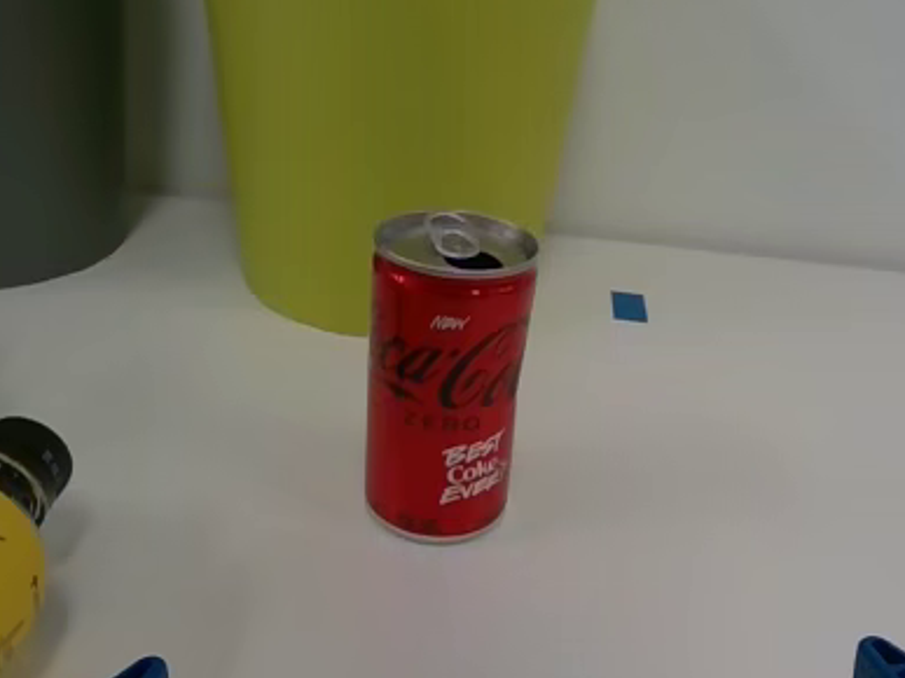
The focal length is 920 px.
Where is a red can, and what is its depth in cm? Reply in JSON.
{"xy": [447, 377], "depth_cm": 28.5}
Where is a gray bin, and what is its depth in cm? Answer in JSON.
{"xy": [33, 12], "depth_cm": 39.8}
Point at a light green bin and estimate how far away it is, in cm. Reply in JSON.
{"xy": [398, 36], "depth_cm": 36.9}
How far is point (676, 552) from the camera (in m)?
0.335
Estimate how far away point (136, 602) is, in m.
0.283
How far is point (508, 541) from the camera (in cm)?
33.1
